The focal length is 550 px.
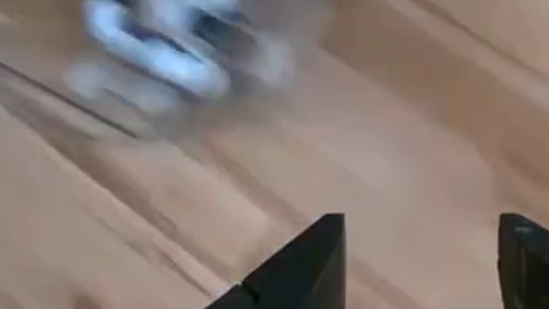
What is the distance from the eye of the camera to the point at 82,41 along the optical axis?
33.8 cm

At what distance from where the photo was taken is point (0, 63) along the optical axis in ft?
1.18

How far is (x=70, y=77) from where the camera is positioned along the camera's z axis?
341 mm

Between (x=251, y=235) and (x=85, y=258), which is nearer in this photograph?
(x=251, y=235)

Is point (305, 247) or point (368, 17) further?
point (368, 17)

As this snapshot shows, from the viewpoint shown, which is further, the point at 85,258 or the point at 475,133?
the point at 85,258

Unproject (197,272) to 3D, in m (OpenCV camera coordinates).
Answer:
(-0.040, 0.064, 0.310)

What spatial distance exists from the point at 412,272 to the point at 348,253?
3.4cm

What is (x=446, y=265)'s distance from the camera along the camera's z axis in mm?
258

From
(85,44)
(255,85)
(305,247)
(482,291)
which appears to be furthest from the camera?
(85,44)

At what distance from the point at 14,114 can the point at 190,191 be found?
124 millimetres

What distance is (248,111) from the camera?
299mm

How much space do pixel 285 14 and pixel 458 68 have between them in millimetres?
95

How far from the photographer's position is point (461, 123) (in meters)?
0.26

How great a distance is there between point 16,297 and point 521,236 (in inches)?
13.25

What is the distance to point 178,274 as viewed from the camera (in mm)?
314

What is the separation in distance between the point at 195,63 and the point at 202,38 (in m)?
0.01

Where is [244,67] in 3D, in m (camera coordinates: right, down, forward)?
(-0.014, -0.047, 0.299)

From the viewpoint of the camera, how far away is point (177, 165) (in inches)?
12.39

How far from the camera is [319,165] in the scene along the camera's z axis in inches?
11.15

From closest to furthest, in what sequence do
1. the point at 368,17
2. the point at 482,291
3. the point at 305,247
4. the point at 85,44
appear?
1. the point at 305,247
2. the point at 482,291
3. the point at 368,17
4. the point at 85,44

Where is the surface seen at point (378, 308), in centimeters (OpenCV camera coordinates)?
(5.3, 7.7, 27.1)

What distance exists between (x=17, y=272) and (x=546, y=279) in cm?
34.2
